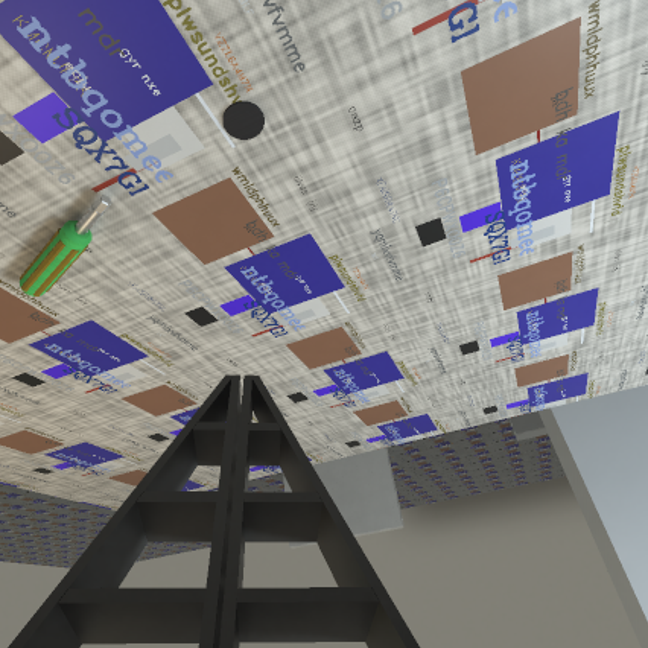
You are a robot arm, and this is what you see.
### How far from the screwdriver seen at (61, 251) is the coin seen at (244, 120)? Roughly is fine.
I get 15 centimeters.

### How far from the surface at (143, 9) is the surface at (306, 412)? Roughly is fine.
I get 50 centimeters.

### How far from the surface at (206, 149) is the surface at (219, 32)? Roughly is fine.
I get 7 centimeters.

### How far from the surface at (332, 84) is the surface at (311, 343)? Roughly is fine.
I get 28 centimeters.

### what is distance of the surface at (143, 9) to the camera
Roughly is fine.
The surface at (143, 9) sits about 20 centimeters away.

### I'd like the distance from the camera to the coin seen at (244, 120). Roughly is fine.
About 26 centimeters.

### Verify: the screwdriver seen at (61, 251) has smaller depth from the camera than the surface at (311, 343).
yes

